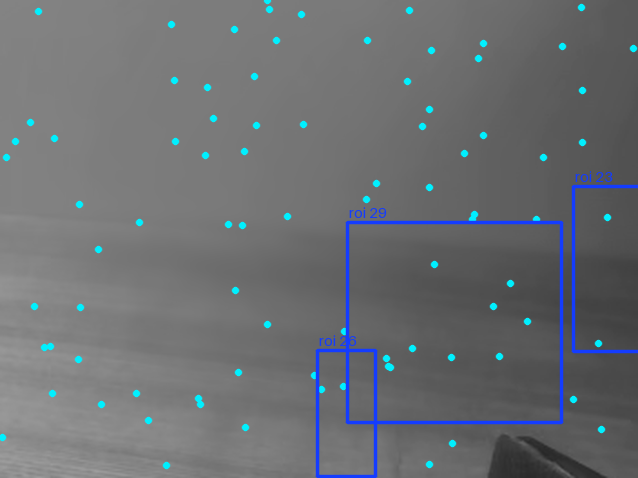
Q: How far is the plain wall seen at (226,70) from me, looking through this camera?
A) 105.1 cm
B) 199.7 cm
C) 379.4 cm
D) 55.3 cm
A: D
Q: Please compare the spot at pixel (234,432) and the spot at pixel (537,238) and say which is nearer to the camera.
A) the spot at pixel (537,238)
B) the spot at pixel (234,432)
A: B
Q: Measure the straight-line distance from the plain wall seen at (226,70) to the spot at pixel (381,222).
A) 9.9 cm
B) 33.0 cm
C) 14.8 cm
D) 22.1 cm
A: D
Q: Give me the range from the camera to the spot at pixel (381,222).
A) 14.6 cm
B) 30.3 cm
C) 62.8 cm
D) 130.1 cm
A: C
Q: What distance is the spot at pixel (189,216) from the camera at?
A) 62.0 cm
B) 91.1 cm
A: A
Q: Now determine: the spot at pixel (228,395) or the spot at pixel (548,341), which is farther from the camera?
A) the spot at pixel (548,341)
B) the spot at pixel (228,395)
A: A
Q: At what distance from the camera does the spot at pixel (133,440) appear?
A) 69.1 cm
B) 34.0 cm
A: B
